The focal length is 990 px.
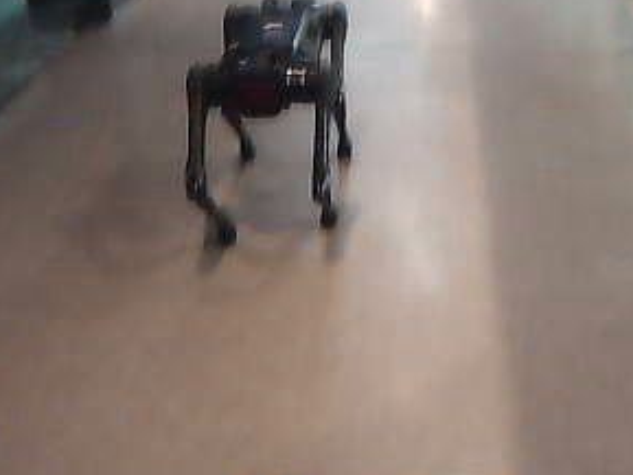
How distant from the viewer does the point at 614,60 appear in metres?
3.398

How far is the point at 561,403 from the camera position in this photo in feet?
5.842

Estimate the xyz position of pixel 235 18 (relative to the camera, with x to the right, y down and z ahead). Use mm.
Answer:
(-215, -579, 2608)

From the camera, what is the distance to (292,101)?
7.402 ft

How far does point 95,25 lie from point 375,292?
107.05 inches

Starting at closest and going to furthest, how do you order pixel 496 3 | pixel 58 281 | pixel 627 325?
pixel 627 325 < pixel 58 281 < pixel 496 3

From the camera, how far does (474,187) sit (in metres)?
2.605

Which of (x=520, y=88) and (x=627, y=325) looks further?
(x=520, y=88)

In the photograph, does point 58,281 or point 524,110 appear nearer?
point 58,281

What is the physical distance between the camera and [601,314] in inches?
79.48

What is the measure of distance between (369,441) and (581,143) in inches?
54.94

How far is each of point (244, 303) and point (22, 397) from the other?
1.599 feet

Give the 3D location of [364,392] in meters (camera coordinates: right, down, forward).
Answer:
(0.090, 0.285, 1.870)

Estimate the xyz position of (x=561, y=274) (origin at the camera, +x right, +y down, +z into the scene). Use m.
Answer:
(0.538, 0.082, 2.176)

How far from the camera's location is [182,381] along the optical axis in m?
1.967

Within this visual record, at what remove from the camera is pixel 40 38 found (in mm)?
3954

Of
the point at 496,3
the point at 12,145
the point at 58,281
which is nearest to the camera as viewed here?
the point at 58,281

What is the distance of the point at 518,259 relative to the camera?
88.77 inches

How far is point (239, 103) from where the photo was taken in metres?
2.270

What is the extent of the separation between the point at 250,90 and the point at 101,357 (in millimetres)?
663

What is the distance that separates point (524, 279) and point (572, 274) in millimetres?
107

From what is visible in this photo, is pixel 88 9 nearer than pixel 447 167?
No

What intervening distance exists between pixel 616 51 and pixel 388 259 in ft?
5.431
